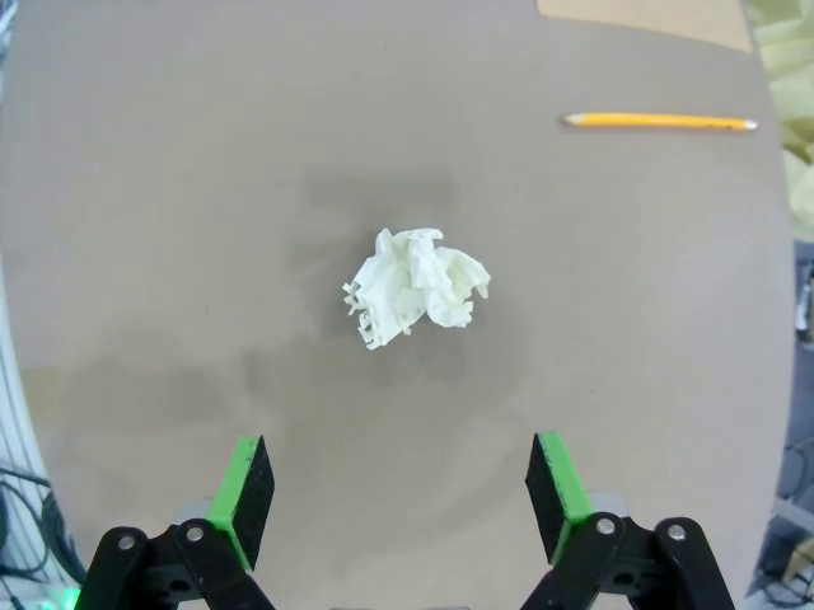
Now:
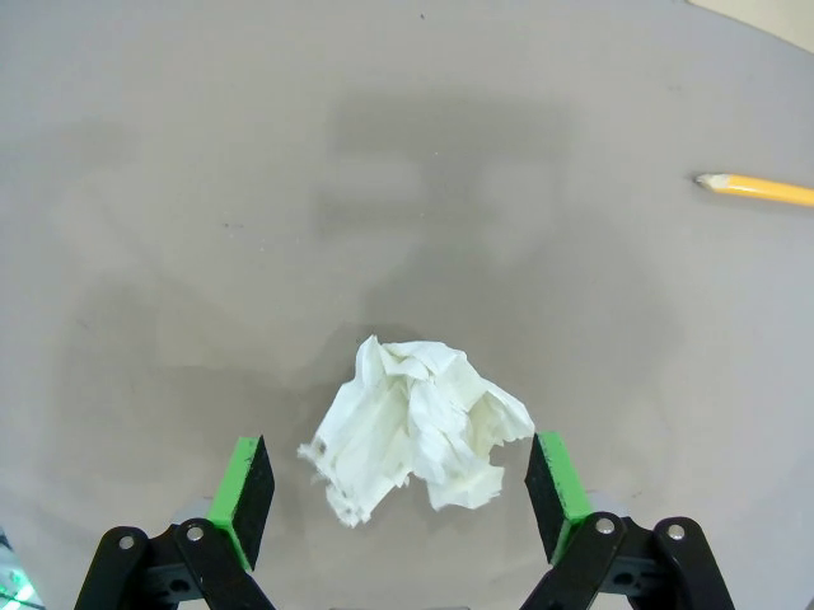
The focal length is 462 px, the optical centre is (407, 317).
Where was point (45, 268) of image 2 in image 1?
[129, 233]
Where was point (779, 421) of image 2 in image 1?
[675, 276]
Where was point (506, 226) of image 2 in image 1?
[450, 162]
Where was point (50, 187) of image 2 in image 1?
[134, 174]
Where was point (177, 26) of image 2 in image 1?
[228, 62]
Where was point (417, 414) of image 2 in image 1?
[417, 265]
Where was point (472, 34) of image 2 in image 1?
[414, 57]
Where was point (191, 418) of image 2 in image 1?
[255, 323]
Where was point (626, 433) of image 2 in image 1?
[556, 289]
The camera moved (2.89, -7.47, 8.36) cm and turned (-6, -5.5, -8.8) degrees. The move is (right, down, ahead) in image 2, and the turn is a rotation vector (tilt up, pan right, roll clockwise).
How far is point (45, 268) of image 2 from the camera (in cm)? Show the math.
Match in image 1: (129, 233)
Lens distortion: too large to triangulate
Estimated depth: about 15.5 cm
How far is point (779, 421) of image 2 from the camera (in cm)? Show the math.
Match in image 1: (675, 276)
Lens distortion: too large to triangulate
Estimated depth: about 16.6 cm
